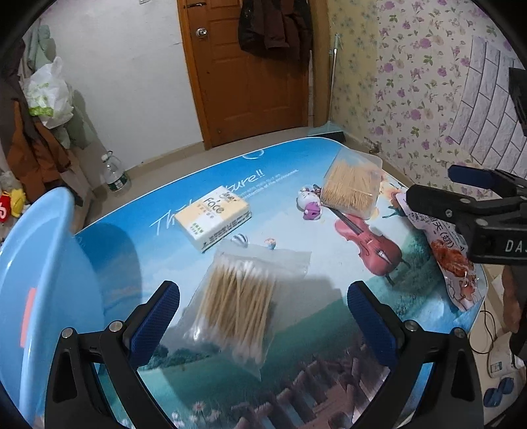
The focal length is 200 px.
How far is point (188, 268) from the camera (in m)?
0.171
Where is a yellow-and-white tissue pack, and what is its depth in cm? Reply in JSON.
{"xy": [214, 217], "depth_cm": 17.9}
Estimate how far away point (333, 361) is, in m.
0.109
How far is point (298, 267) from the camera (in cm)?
16.5
